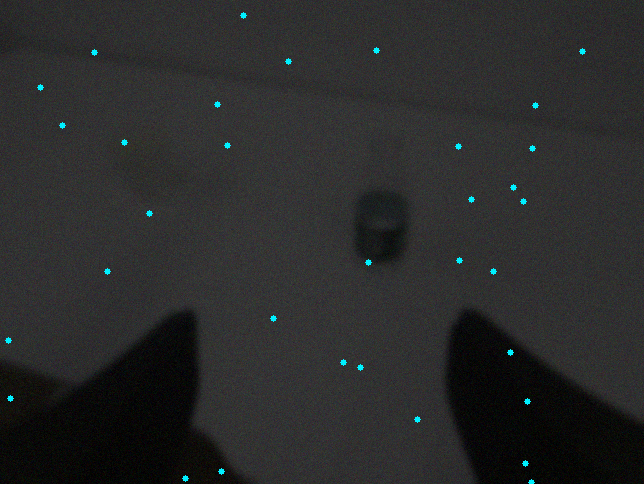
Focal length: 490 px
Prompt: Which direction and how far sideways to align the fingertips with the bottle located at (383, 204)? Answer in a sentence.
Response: Measured left/right from the fingertips, the bottle located at (383, 204) sits 2.8 inches to the right.

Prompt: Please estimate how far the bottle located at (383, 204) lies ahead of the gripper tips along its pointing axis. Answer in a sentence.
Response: Along the tool axis, the bottle located at (383, 204) sits beyond the tool tip by 14.1 inches.

